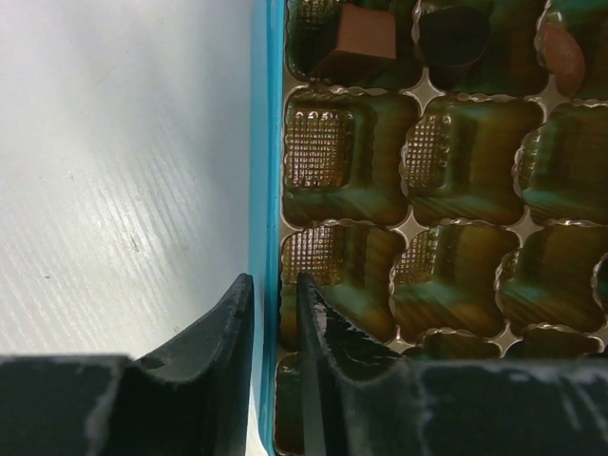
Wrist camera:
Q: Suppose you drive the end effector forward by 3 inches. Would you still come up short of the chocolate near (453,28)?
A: Nope
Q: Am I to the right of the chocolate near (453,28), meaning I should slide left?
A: Nope
